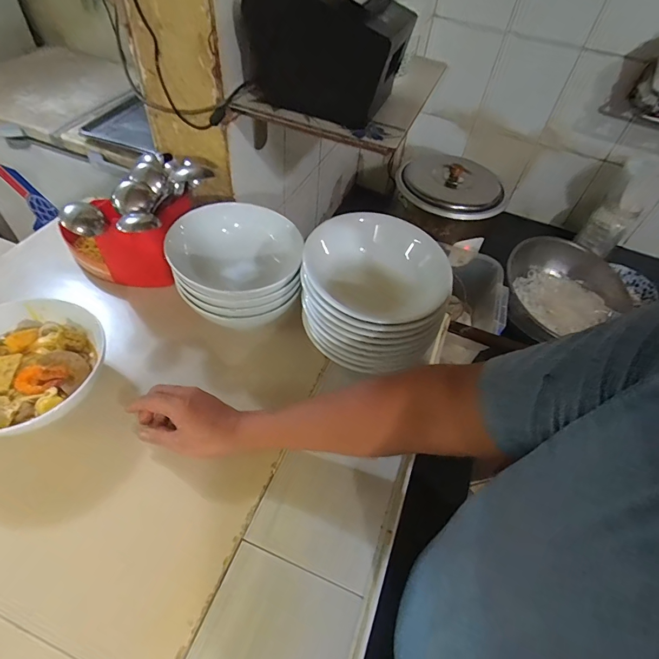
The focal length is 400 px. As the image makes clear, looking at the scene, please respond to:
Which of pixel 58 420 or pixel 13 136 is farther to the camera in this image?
pixel 13 136

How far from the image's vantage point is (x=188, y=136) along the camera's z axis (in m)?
0.623

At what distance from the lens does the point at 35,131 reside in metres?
1.174

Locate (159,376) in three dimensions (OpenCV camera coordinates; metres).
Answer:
(-0.250, 0.069, 0.584)

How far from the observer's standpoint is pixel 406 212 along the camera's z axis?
1020 millimetres

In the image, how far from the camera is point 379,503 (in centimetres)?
49.5

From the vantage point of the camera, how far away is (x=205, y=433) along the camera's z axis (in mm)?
473

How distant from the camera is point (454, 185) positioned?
102.8cm

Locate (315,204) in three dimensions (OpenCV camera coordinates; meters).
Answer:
(-0.042, -0.363, 1.155)

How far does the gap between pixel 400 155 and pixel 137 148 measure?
2.768 ft

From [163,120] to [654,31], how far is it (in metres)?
1.207

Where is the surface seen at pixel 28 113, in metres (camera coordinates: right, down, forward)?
(-0.912, -0.656, 1.204)

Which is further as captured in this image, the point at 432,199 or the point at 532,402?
the point at 432,199

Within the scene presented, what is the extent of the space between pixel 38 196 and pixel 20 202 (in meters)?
0.238

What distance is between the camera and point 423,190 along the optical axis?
1017mm

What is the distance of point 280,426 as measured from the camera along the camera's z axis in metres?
0.465

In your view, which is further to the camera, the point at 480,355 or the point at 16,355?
the point at 480,355

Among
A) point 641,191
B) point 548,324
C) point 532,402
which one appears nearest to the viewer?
point 532,402

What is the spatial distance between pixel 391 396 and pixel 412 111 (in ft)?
1.808

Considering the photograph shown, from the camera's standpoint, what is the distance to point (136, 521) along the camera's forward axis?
1.523 ft

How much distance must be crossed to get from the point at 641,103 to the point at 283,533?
51.98 inches

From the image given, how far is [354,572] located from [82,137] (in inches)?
51.20

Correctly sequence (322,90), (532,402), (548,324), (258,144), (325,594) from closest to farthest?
1. (532,402)
2. (325,594)
3. (322,90)
4. (258,144)
5. (548,324)
